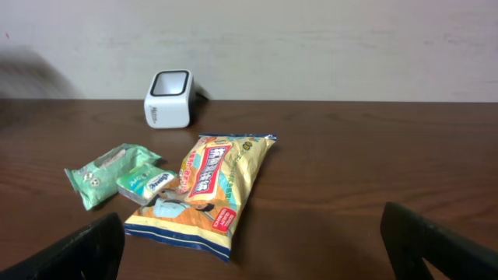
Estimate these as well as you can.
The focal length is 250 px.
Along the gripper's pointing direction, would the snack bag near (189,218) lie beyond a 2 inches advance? yes
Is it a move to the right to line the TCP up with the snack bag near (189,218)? no
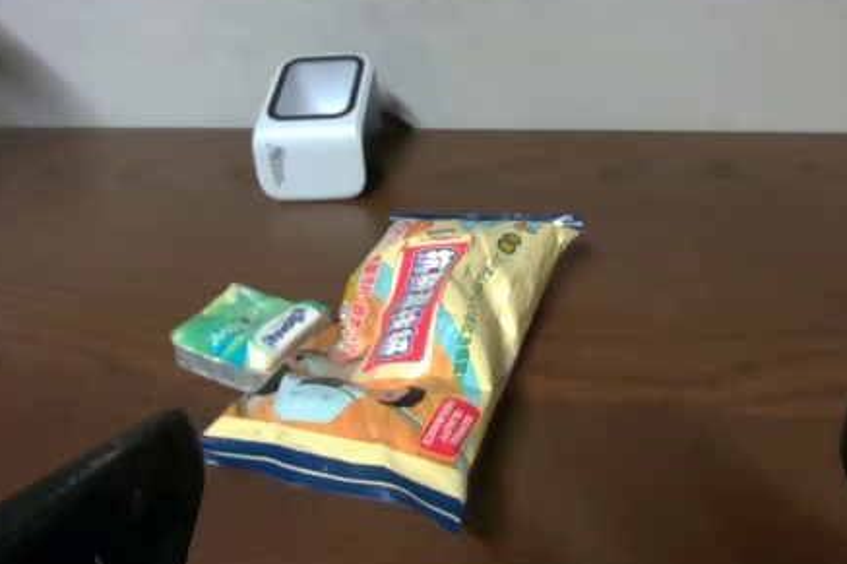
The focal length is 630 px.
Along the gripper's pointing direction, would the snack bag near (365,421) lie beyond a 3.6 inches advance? yes
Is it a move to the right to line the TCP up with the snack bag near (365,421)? no
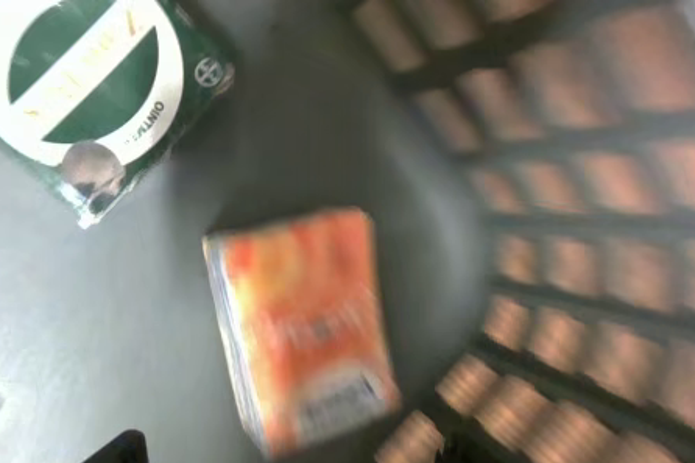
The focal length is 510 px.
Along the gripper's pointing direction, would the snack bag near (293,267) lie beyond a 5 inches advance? no
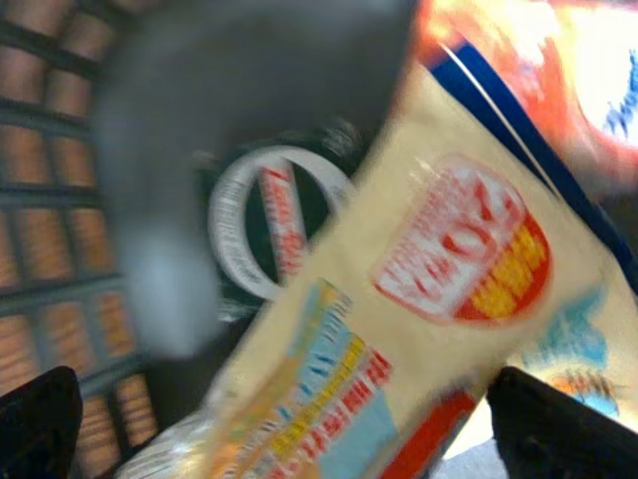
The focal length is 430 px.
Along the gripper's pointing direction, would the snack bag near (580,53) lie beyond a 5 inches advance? no
